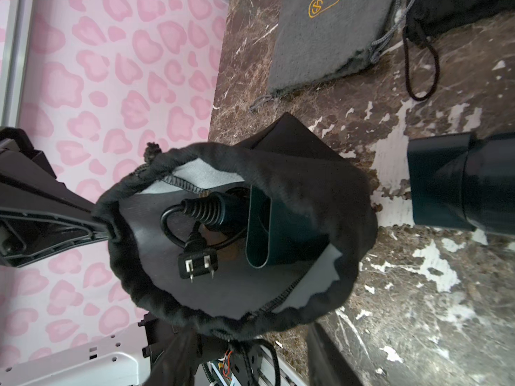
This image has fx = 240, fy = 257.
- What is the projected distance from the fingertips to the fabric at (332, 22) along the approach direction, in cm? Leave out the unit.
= 33.0
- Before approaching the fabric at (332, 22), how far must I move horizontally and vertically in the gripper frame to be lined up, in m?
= right 0.111; up 0.148
